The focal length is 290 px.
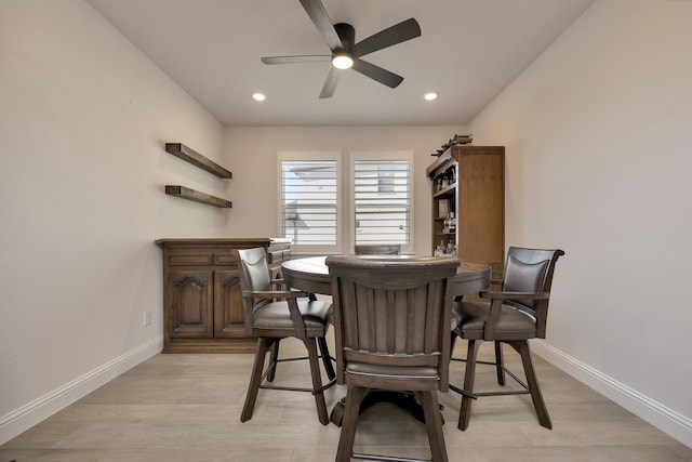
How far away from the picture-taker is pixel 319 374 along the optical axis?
156 centimetres

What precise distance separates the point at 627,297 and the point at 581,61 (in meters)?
1.67

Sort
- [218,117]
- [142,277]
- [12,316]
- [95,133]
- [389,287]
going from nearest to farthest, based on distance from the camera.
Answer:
[389,287] → [12,316] → [95,133] → [142,277] → [218,117]

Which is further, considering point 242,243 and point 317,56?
point 242,243

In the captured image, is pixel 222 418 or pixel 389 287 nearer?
pixel 389 287

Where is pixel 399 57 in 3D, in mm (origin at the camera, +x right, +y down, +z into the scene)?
(470, -1518, 2525)

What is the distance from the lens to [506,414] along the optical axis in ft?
5.40

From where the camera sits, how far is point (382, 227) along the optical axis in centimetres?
414

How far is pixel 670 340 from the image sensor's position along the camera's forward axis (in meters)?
1.52

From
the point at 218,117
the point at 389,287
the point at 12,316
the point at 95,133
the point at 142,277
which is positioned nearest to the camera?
the point at 389,287

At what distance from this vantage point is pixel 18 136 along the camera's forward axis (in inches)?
59.9

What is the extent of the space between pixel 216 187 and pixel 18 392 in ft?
9.14

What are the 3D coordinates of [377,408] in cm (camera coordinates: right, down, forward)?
(19, 105, 170)

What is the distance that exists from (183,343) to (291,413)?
57.1 inches

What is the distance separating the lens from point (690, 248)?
4.72 feet

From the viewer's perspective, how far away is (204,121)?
3.55 meters

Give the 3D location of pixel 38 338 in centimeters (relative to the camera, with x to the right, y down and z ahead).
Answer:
(-171, 60, 160)

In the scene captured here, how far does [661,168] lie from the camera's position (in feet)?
5.13

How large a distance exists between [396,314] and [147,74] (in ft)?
9.61

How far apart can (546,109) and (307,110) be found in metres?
2.52

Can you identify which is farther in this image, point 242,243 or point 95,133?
point 242,243

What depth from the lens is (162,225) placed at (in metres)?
2.69

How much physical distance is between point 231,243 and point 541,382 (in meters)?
2.64
